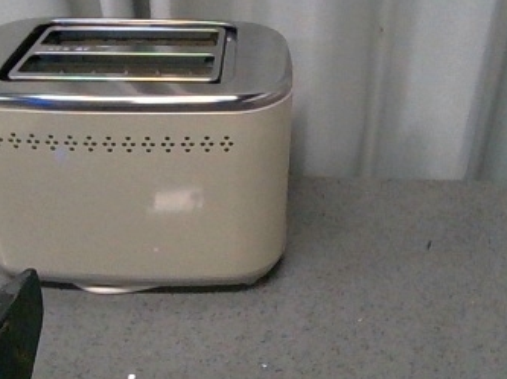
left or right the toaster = left
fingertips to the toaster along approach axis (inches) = 11
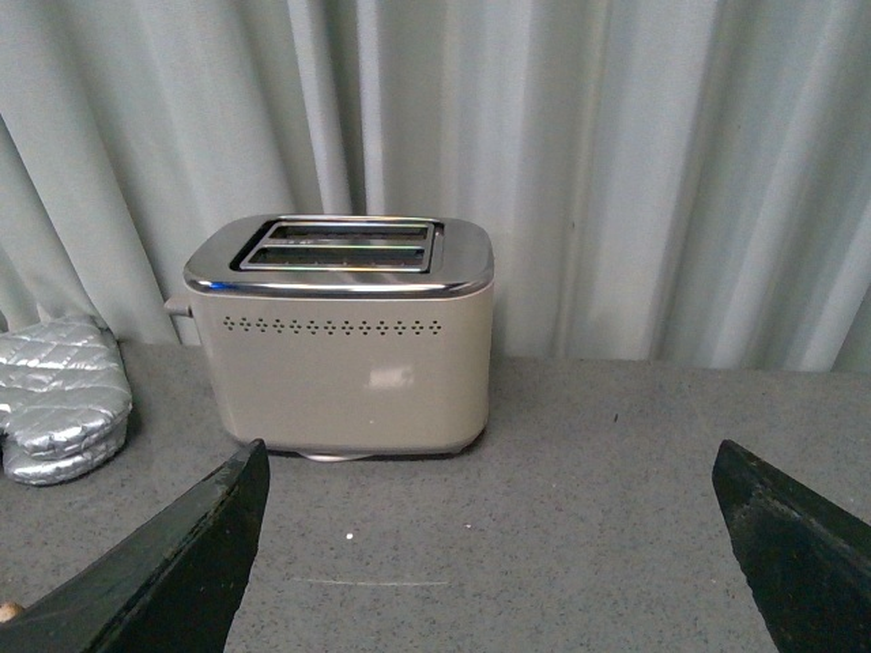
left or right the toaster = left
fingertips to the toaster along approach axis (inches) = 11
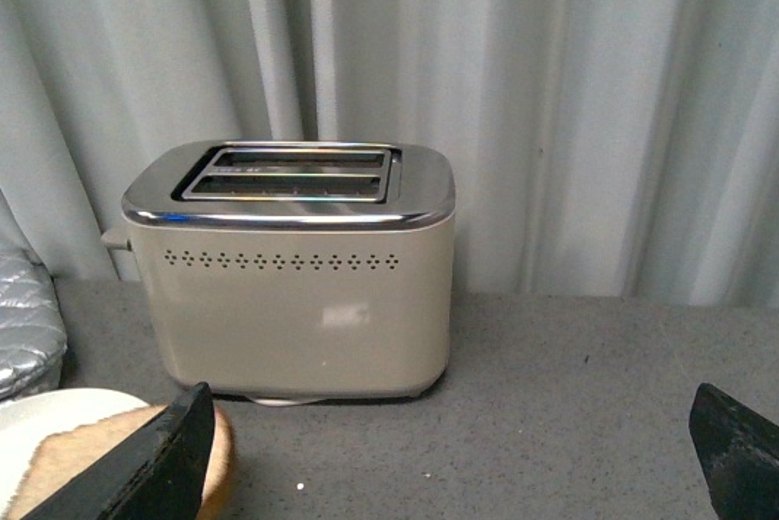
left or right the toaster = left
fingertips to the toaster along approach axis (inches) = 11
